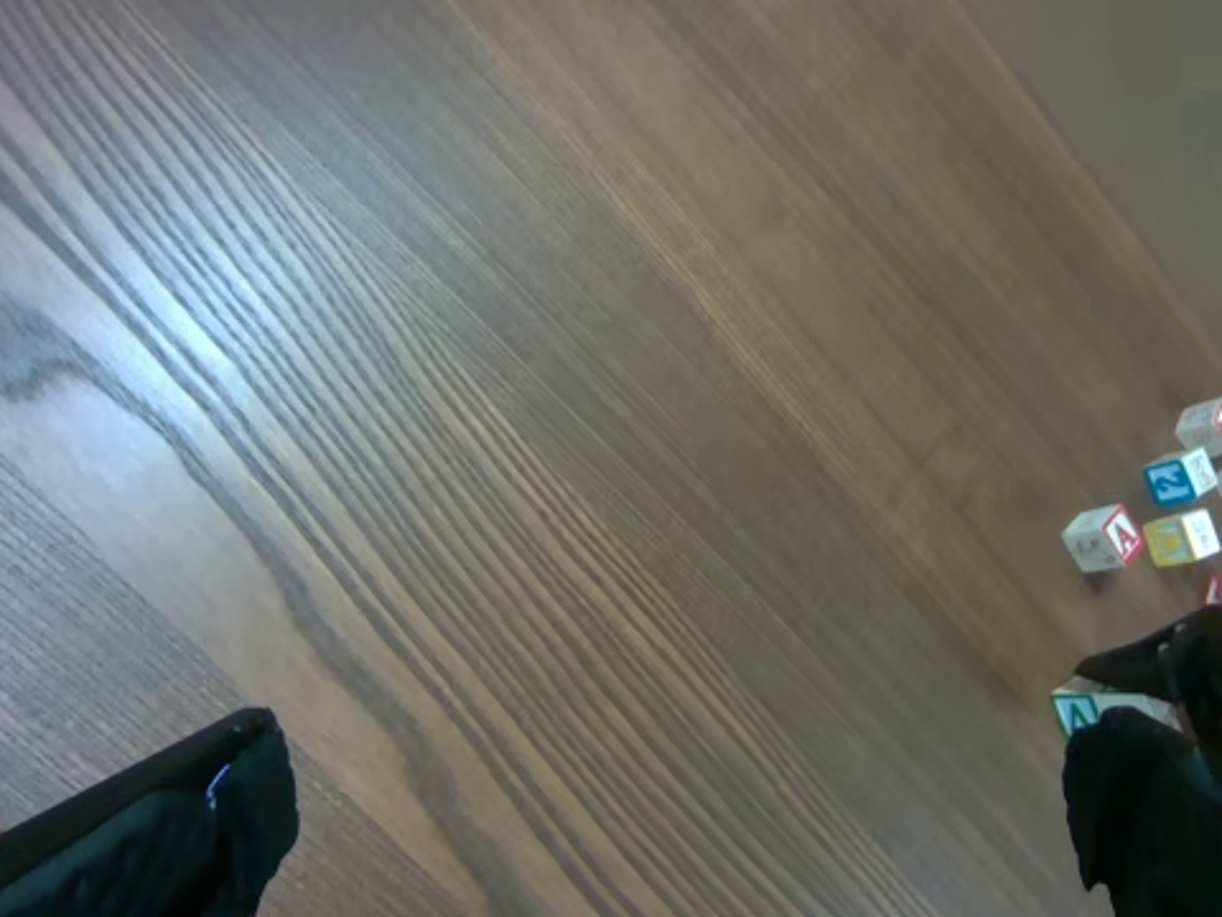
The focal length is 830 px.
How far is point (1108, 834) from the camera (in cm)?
9.1
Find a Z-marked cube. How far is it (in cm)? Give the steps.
Position in the image: (1103, 533)
Edges: (1072, 555), (1134, 524)
Size in the image = √((1134 − 1072)² + (555 − 524)²) = 69 px
Actual size ≈ 4.1 cm
Depth = focal length × actual size / size in the image = 830 × 4.1 / 69 = 49.3 cm
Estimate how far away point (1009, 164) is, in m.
0.595
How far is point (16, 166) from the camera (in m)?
0.308
